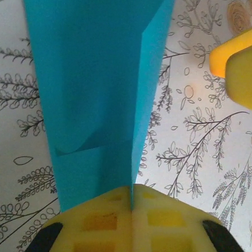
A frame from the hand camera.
How far apart are the jaw tips and the paper plane at (92, 63) in meters? -> 0.065 m.
